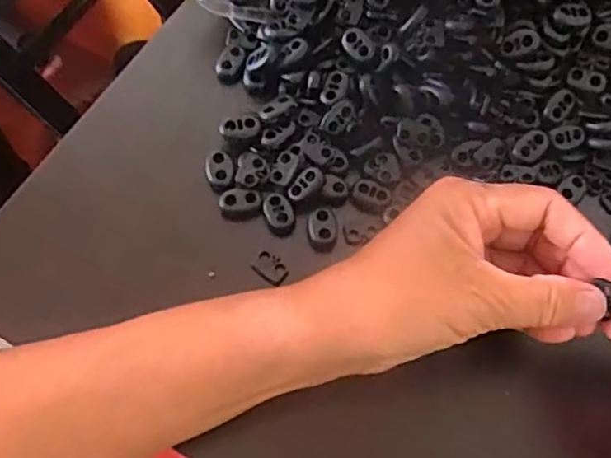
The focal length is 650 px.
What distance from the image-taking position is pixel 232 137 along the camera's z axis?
0.344m

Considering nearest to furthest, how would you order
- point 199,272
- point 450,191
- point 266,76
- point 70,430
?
point 70,430 → point 450,191 → point 199,272 → point 266,76

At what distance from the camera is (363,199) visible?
0.343 meters

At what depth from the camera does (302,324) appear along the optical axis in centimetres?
25.0

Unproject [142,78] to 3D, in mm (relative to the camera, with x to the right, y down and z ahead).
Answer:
(-91, -84, 366)

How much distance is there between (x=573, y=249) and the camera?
0.268 m

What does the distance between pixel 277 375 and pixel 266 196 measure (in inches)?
4.25

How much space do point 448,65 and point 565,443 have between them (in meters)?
0.206

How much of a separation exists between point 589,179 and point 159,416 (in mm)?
253

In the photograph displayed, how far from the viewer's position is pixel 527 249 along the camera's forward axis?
0.973 ft

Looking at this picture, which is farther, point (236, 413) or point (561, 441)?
point (561, 441)

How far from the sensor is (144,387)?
9.80 inches

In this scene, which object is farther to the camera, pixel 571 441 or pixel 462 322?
pixel 571 441

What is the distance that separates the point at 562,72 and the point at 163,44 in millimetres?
225

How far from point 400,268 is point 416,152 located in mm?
108

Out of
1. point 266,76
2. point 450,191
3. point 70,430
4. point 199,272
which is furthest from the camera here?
point 266,76

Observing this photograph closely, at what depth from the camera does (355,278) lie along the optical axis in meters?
0.259

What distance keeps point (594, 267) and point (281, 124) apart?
0.170 metres

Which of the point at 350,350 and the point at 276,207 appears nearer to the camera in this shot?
the point at 350,350

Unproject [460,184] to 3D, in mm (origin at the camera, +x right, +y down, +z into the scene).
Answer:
(66, -19, 274)

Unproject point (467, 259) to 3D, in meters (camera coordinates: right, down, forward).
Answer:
(0.065, 0.012, 0.258)

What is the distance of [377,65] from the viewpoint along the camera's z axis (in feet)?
1.159

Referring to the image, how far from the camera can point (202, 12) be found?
381 millimetres
